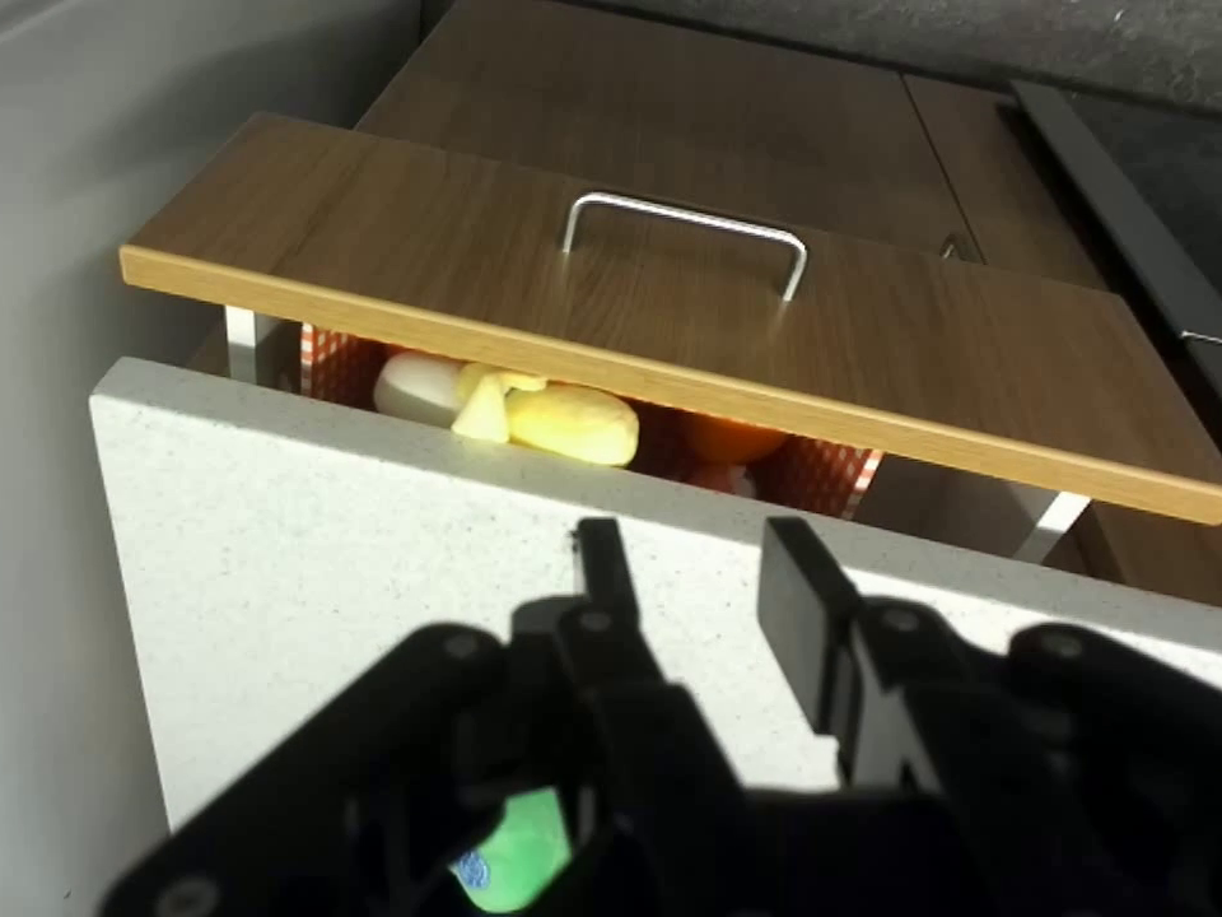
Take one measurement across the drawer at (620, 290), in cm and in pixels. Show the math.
Physical span ≈ 44.1 cm
Edge pixels: (180, 194), (1192, 415)
Span in pixels = √((1192 - 180)² + (415 - 194)²) = 1036 px
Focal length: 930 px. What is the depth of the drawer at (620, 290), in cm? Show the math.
Depth = focal length × physical span / span in pixels = 930 × 44.1 / 1036 = 39.6 cm
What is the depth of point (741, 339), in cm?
38.2
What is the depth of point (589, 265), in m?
0.41
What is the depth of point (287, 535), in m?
0.41
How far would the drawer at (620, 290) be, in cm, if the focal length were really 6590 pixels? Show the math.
Depth = focal length × physical span / span in pixels = 6590 × 44.1 / 1036 = 280.5 cm
